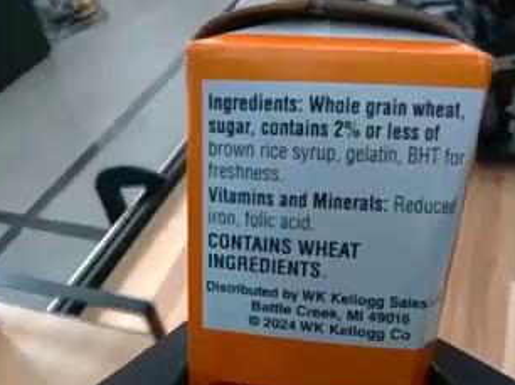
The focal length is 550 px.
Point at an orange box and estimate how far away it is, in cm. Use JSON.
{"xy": [337, 105], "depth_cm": 7.0}
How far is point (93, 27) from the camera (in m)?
3.972
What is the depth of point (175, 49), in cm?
340.0
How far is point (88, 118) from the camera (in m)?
2.913
